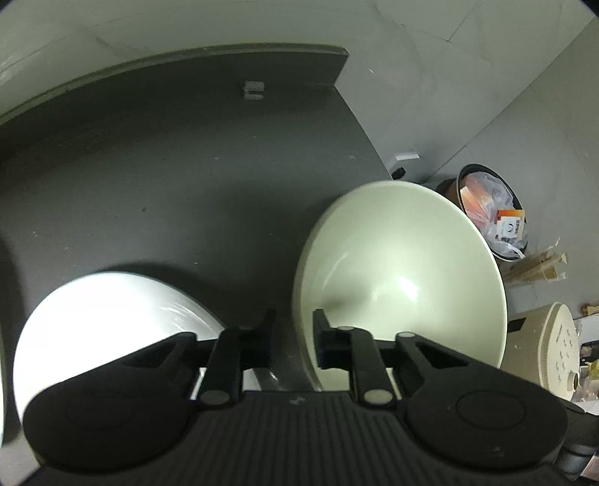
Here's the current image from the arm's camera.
Query: Between the surface at (x=207, y=110) and the surface at (x=402, y=188), what's the distance, in cm? Round it. Answer in JSON.
Result: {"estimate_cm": 18}
Query: Measure how much further back the surface at (x=299, y=86) is relative to the surface at (x=203, y=265). Give it in cm. Round it. Answer in JSON.
Result: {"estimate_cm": 8}
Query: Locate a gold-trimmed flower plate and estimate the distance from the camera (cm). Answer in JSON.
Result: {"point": null, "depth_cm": null}
Query: How far does the dark desk at (x=168, y=168) lie from the point of view of this shot, in cm? Round it. Answer in JSON.
Result: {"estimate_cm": 20}
